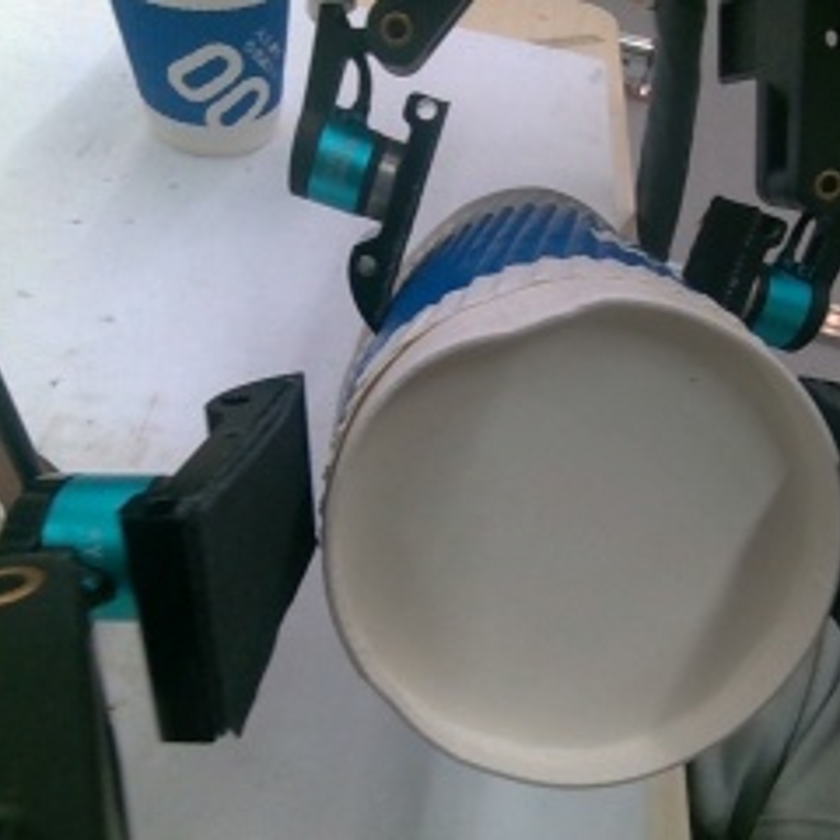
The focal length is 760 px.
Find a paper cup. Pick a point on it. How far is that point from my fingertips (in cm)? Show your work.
Where the fingertips would meet: pixel (544, 469), depth ≈ 11.4 cm
Paper cup: pixel (586, 498), depth ≈ 8.5 cm
Ahead = object depth − fingertip depth = 8.5 − 11.4 = -2.9 cm
Right of the fingertips ≈ 0.2 cm
Down from the fingertips ≈ 0.1 cm
Total distance = √(ahead² + right² + down²) = √((-2.9)² + 0.2² + 0.1²) = 2.9 cm
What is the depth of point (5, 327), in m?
0.264
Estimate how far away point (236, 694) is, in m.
0.079
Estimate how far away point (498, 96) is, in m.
0.408
